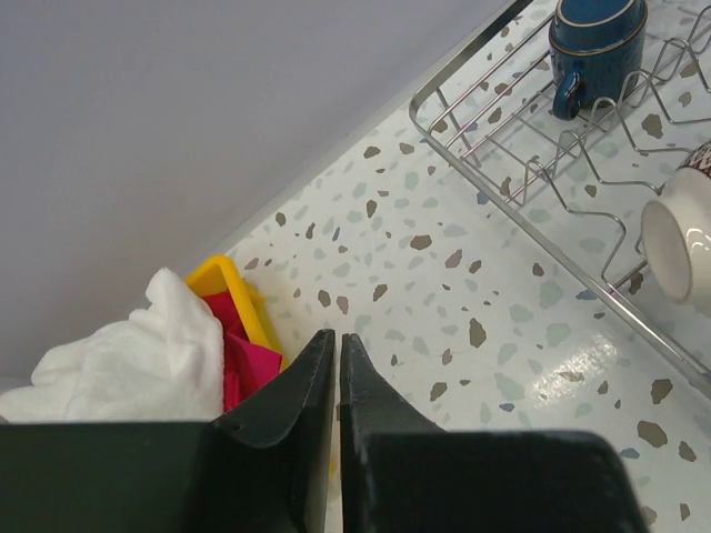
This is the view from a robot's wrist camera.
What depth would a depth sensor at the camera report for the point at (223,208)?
50.8 centimeters

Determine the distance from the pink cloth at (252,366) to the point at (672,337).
32.0 centimeters

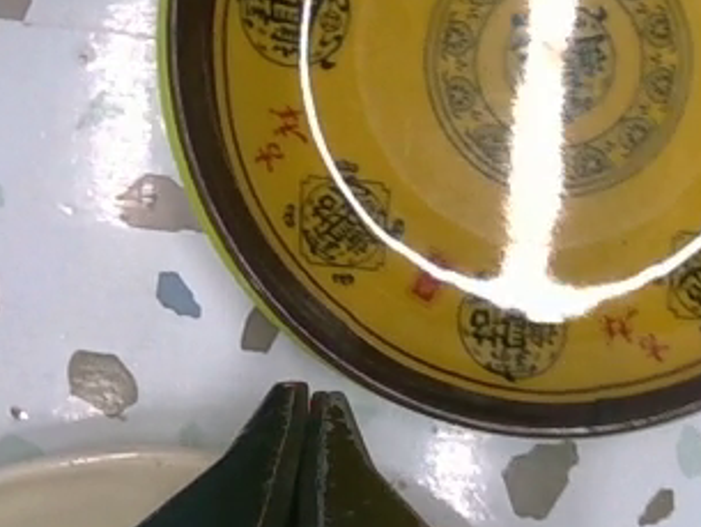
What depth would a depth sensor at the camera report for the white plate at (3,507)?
17.6 centimeters

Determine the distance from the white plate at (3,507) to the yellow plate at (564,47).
14.4 centimeters

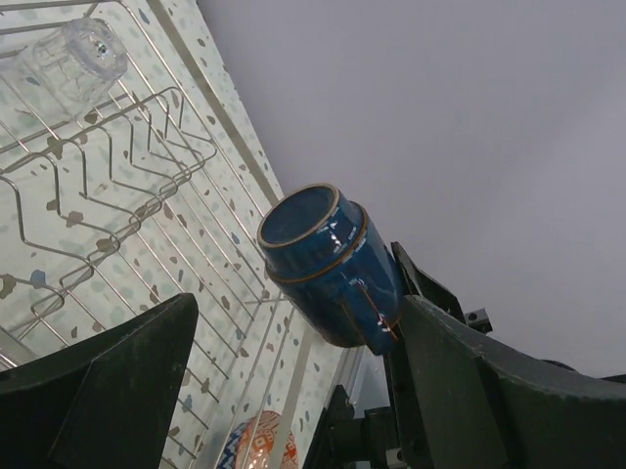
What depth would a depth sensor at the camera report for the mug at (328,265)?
18.8 centimeters

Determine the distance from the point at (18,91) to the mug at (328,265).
33.9 centimeters

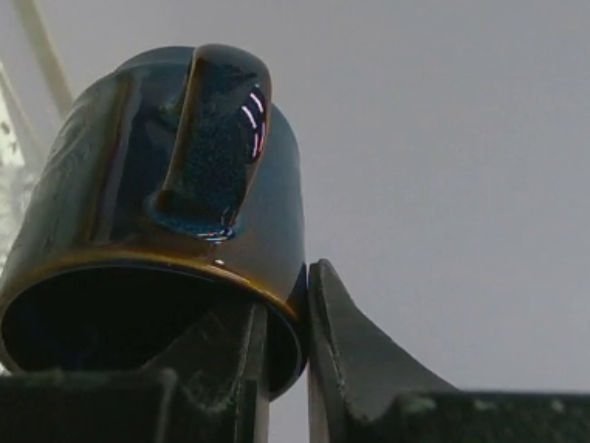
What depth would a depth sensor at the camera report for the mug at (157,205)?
11.0 centimeters

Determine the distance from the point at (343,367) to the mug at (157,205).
4.7 centimeters

